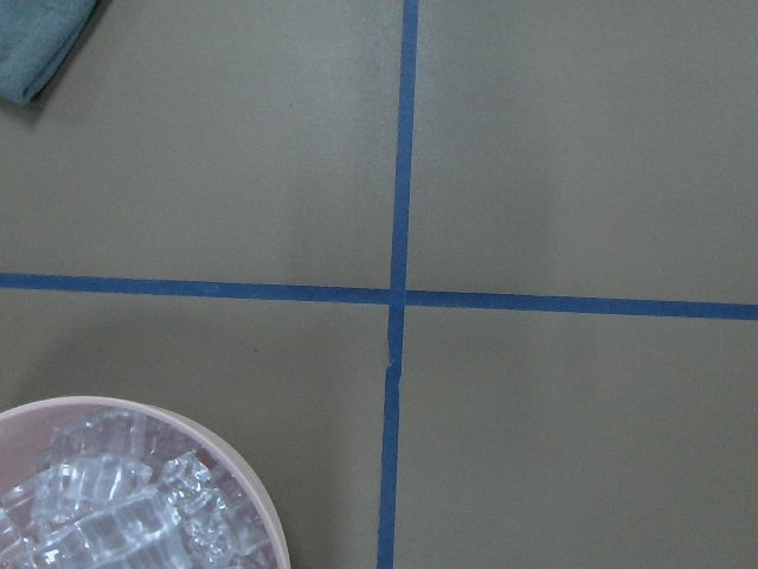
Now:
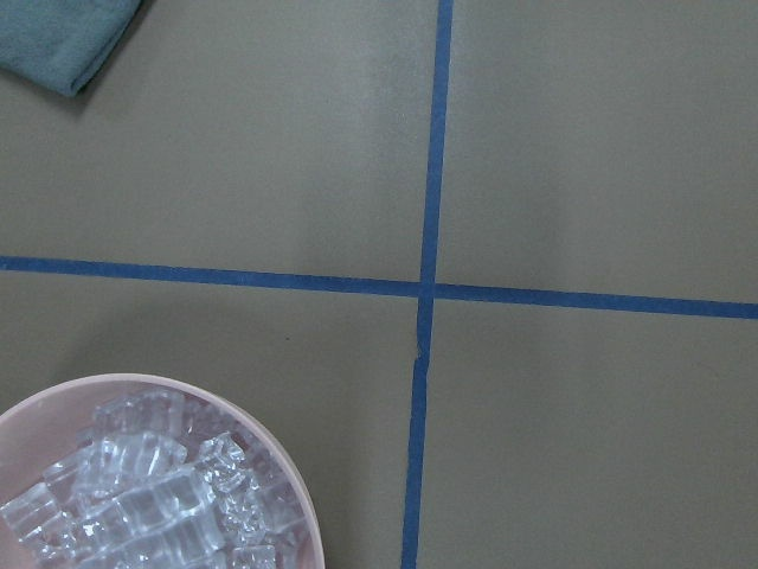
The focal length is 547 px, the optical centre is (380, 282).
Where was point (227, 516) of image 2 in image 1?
[194, 538]
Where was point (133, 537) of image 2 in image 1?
[95, 563]
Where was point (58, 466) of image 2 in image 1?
[18, 490]
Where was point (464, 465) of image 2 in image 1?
[439, 474]
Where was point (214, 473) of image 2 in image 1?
[179, 494]
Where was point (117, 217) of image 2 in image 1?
[76, 228]
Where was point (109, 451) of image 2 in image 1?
[68, 474]
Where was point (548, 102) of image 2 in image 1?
[517, 102]
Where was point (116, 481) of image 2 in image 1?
[76, 506]
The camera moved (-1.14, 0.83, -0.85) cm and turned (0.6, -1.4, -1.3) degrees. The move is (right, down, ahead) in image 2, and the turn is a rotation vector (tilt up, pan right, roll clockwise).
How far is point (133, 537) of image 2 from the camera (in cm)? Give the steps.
In image 1: (95, 563)
Lens distortion: small
Corrected for the turn = (95, 563) rotated by (-0.6, 1.4, 1.3) degrees = (104, 560)
Parallax in x = 104 - 133 = -29 px
Pixels from centre = 104 - 380 = -276 px
Depth = (focal length × move right - pixels from centre × move ahead) / parallax = (547 × (-1.14) - (-276) × (-0.85)) / (-29) = (-623.58 - 234.6) / (-29) = -858.18 / (-29) = 29.6 cm
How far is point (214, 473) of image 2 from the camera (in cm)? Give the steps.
In image 1: (179, 494)
Lens distortion: small
Corrected for the turn = (179, 494) rotated by (-0.6, 1.4, 1.3) degrees = (188, 494)
Parallax in x = 188 - 214 = -26 px
Pixels from centre = 188 - 380 = -192 px
Depth = (focal length × move right - pixels from centre × move ahead) / parallax = (547 × (-1.14) - (-192) × (-0.85)) / (-26) = (-623.58 - 163.2) / (-26) = -786.78 / (-26) = 30.3 cm
